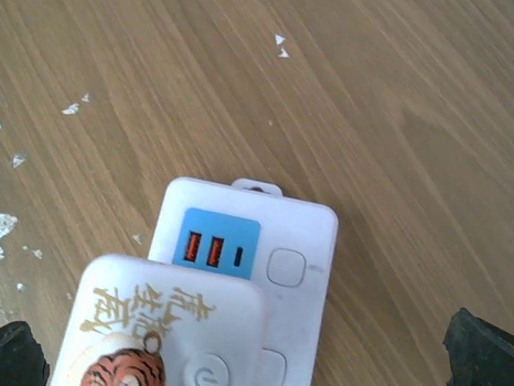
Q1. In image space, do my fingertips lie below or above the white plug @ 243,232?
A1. The fingertips appear below the white plug @ 243,232 in the image.

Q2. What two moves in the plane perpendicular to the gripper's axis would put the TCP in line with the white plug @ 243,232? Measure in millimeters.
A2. The alignment correction needed for the white plug @ 243,232 in the gripper's frame is 1 mm to the left and 25 mm down.

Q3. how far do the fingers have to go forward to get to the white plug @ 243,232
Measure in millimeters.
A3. The white plug @ 243,232 lies ahead of the gripper tips, along the gripper axis, by 90 mm.

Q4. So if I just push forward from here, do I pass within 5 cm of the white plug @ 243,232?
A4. yes

